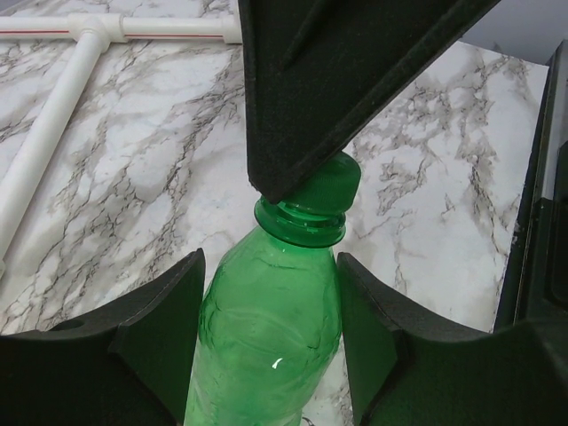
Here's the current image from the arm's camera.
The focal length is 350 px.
### Is the point at column 334, row 290 in excess of 9 in from the lens? Yes or no?
No

### Give me the depth of the point at column 214, row 136. Give it in inches.
Maybe 14.6 in.

### How far off is the point at column 520, row 279 from whoever took this picture (inches)?
Roughly 11.4 in from the viewpoint.

### Please tell me the depth of the point at column 380, row 186 as seen from the camera. Give it in inches.
It's roughly 13.3 in from the lens.

### In the actual world, the point at column 361, row 21 is how far from the point at column 381, row 218 (inches)?
Roughly 10.3 in.

